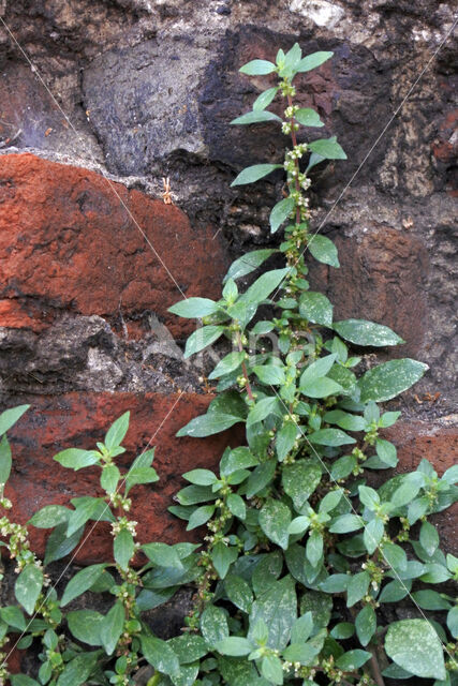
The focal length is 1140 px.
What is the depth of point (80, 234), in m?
0.891
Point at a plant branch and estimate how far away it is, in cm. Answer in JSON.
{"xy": [245, 368], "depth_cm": 87.6}
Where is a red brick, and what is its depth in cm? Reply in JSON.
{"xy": [84, 434], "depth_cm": 87.3}
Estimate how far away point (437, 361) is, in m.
0.962
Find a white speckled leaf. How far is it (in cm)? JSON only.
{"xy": [276, 612], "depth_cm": 85.3}
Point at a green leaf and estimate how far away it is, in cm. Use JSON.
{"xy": [367, 332], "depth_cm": 94.5}
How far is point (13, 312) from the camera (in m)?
0.861
